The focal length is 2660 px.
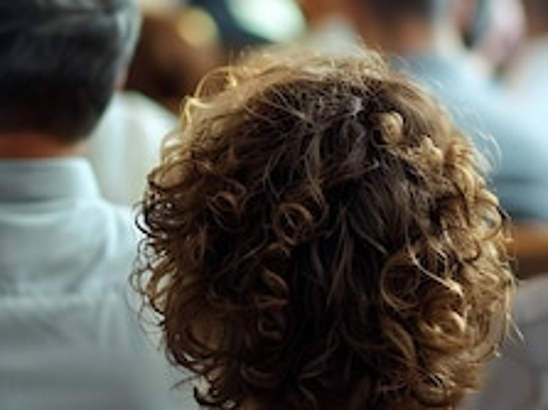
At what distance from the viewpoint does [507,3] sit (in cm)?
1091

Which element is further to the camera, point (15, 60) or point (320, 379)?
point (15, 60)

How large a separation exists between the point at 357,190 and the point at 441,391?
17 centimetres

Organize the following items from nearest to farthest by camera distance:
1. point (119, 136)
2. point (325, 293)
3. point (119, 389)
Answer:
point (325, 293), point (119, 389), point (119, 136)

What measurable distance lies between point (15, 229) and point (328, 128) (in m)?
1.11

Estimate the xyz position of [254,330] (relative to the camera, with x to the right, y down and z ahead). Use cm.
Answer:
(-1, 9, 194)

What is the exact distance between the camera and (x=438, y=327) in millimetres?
1962

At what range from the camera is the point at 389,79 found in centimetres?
203

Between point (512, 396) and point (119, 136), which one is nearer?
point (512, 396)

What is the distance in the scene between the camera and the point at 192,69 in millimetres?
5578

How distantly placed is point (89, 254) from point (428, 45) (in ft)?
11.2

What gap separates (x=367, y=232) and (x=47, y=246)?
43.9 inches

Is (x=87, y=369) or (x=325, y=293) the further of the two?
(x=87, y=369)

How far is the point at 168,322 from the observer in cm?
198

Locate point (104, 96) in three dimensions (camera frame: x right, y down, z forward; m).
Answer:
(-0.20, -0.13, 3.18)

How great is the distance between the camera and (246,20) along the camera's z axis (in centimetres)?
1023

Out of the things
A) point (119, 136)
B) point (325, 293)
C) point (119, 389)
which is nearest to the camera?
point (325, 293)

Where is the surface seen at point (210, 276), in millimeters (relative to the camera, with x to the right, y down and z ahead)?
(-47, 52, 1958)

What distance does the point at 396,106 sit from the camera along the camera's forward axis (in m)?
2.00

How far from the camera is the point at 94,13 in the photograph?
319 centimetres

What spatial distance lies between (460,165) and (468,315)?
113 millimetres

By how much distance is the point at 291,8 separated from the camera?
41.7 ft

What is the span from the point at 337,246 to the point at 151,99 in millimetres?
3567
